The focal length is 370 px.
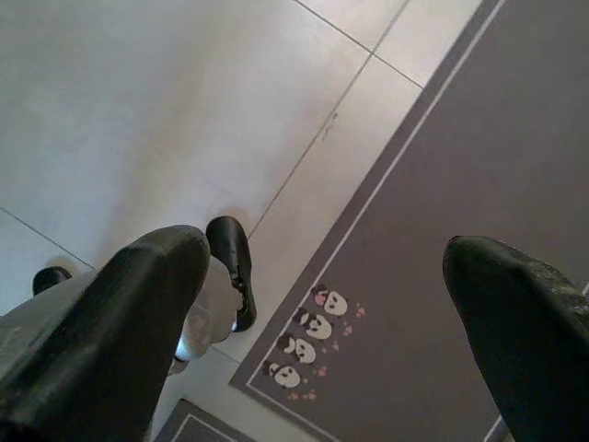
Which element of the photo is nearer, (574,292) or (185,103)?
(574,292)

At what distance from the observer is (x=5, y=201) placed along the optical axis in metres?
0.607

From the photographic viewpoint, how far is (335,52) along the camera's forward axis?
625mm

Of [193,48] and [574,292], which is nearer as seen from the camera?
[574,292]

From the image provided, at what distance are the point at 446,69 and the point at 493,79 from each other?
0.084 metres

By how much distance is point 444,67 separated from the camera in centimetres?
63.4

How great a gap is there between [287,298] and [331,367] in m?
0.144

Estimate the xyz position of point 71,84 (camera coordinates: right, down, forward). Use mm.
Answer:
(-360, -214, 598)

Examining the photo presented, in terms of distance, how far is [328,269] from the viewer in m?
0.637

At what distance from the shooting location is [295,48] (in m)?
0.620

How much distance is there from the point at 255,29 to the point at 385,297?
50.1 cm

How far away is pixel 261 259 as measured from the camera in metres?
0.633

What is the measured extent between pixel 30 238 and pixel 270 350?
44.0 centimetres

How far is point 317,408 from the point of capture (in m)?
0.649

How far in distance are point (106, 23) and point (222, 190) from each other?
12.75 inches

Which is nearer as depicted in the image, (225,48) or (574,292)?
(574,292)

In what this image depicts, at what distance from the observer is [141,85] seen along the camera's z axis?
1.981 feet

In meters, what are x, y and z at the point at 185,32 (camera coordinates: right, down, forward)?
(-0.178, -0.300, 0.606)

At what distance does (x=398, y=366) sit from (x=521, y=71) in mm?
553

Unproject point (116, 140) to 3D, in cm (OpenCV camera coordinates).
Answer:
(-29.1, -12.5, 60.7)

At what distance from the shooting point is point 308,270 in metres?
0.636
